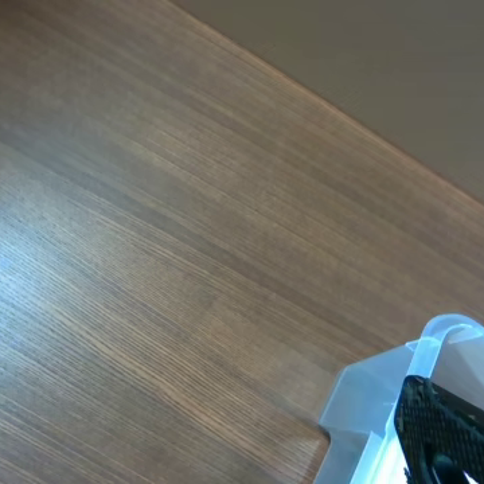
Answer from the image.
Forward gap along the gripper's pointing direction between gripper tips and the container @ [456, 355]? Measure in centimetres. Answer in JSON. -> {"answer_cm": 17.1}
Can you confirm the container @ [456, 355] lies to the right of the end effector? Answer in JSON. -> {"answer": true}
